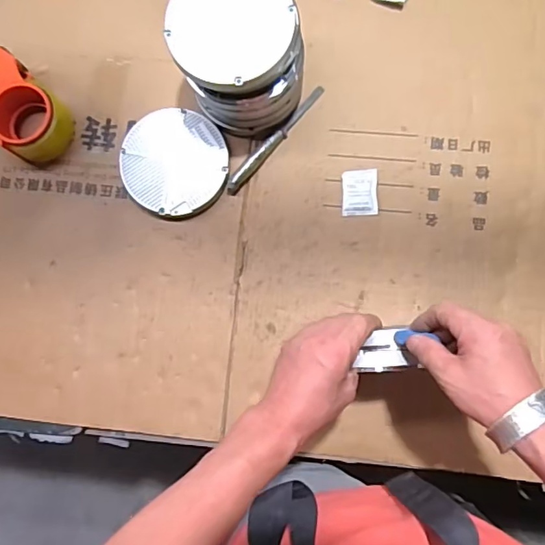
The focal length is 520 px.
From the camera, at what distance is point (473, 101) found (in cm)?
64.7

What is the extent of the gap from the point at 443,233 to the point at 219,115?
313mm

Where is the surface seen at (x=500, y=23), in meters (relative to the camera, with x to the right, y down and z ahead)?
(0.287, -0.314, 0.651)

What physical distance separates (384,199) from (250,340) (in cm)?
24.0

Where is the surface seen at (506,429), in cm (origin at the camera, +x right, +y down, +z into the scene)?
(17.8, 11.9, 39.4)

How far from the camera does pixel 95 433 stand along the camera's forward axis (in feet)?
2.13

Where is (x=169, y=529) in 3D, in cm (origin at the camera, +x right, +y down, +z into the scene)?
(-7.4, 18.5, 37.1)

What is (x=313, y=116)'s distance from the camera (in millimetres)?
661

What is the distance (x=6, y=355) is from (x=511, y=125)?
69.0 centimetres

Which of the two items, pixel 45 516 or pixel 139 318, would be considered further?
pixel 45 516

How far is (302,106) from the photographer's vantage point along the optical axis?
66.3 cm

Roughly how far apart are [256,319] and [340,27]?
392 mm

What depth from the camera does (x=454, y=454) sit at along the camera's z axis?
60.5cm

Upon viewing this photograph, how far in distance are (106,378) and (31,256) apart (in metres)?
0.18

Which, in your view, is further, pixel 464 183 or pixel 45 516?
pixel 45 516

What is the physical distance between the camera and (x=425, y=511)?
410mm

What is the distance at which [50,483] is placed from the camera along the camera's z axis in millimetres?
1353

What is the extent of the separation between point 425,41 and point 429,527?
0.56 m

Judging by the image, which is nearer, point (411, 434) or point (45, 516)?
point (411, 434)

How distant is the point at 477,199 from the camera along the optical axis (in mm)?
636

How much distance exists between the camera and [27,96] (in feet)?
2.18
